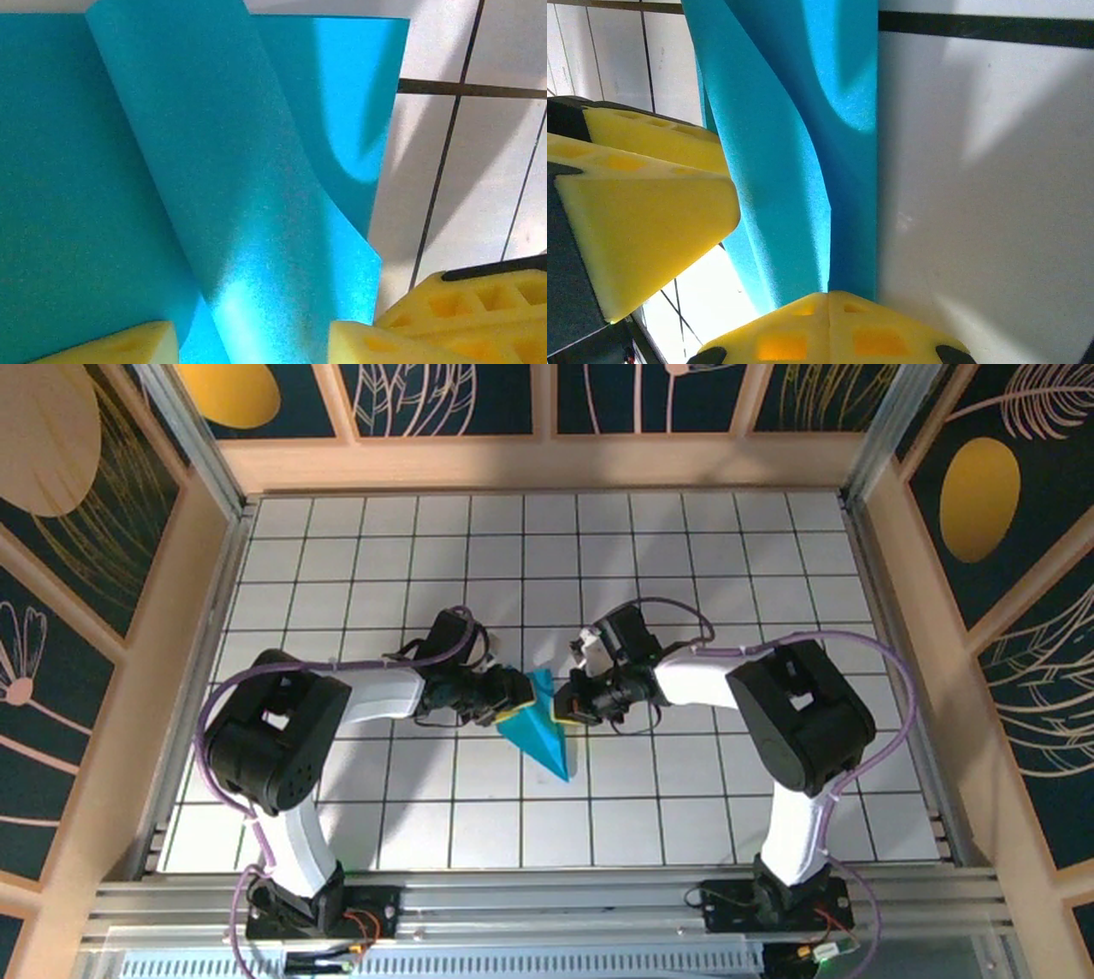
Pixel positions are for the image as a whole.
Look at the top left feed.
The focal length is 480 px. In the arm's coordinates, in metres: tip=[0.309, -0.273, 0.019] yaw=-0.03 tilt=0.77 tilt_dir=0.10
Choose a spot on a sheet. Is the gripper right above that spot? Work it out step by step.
Sheet: pixel (17, 180)
Where the gripper would land: (249, 342)
Gap right in the picture ≈ -0.034 m
Gap up in the picture ≈ 0.041 m
Picture right, in the arm's axes = (cos(yaw), sin(yaw)) = (cos(-0.03), sin(-0.03)) = (1.000, -0.030)
Picture up, in the arm's axes = (-sin(yaw), cos(yaw)) = (0.030, 1.000)
Move = gap right * picture right + gap up * picture up = -0.034 * (1.000, -0.030) + 0.041 * (0.030, 1.000) = (-0.033, 0.042) m
Target = tip + move = (0.309, -0.273) + (-0.033, 0.042) = (0.276, -0.231) m
Distance to move = sqrt((-0.033)^2 + 0.042^2) = 0.053 m
Lined up (within 0.02 m)? 0.053 >= 0.02, so no
